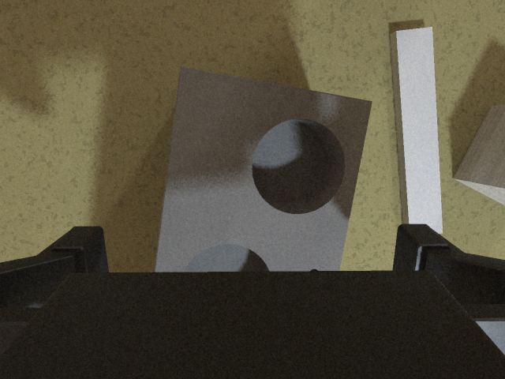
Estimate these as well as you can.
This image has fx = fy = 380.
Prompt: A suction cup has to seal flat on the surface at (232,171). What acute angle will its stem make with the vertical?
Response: 0°

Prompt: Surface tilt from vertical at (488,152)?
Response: 0°

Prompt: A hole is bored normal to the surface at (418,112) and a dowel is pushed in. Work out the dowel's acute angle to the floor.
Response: 90°

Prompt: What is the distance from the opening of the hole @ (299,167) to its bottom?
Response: 2.2 cm

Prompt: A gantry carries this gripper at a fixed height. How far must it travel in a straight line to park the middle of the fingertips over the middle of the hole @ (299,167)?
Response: 3.6 cm

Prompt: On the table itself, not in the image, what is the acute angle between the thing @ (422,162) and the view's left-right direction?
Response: 82°

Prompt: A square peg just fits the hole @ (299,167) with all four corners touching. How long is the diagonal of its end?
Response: 3.7 cm

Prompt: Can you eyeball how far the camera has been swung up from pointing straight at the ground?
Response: 12°

